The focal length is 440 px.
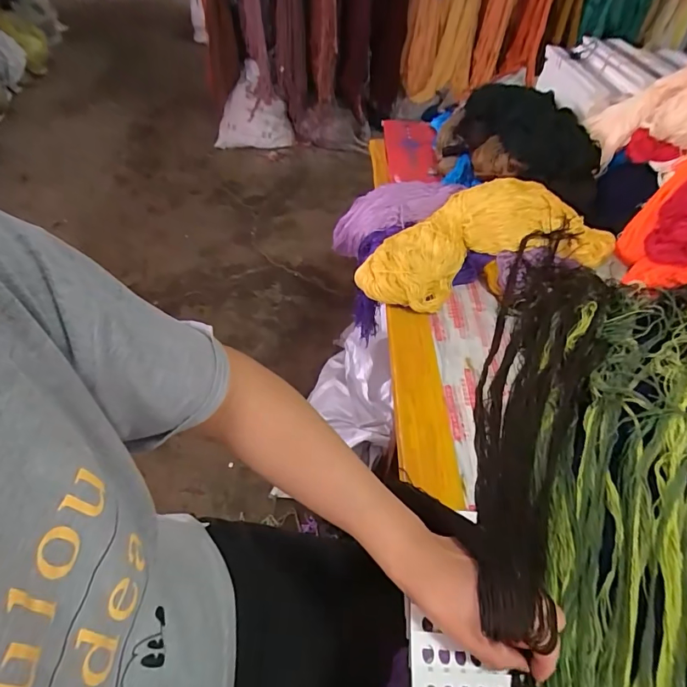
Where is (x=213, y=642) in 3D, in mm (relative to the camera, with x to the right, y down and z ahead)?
(-113, 258, 379)

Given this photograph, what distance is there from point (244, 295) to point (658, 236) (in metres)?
1.28

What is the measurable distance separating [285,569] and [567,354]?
0.46 metres

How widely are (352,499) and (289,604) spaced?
0.903 ft

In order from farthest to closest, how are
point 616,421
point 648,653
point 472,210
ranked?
1. point 472,210
2. point 616,421
3. point 648,653

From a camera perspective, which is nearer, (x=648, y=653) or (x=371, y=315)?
(x=648, y=653)

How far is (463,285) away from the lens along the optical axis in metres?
0.72

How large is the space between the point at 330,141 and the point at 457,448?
2231mm

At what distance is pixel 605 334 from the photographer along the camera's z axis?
0.57 m

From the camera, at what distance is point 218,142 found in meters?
2.51

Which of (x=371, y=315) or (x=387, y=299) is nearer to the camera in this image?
(x=387, y=299)

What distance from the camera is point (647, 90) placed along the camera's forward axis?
2.474 feet

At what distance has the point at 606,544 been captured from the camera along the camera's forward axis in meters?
0.42

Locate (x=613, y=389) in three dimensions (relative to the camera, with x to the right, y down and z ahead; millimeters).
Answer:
(321, 55, 522)

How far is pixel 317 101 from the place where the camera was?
224.7 centimetres

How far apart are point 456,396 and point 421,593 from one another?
0.899 ft

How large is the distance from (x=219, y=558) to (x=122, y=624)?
7.96 inches

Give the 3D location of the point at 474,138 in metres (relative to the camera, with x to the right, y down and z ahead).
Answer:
(0.275, -0.431, 0.920)

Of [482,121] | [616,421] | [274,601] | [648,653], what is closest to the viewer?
[648,653]

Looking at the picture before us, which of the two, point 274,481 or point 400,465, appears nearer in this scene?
point 274,481

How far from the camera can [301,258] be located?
1775mm

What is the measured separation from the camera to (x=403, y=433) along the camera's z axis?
1.712ft

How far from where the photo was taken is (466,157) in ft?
2.92
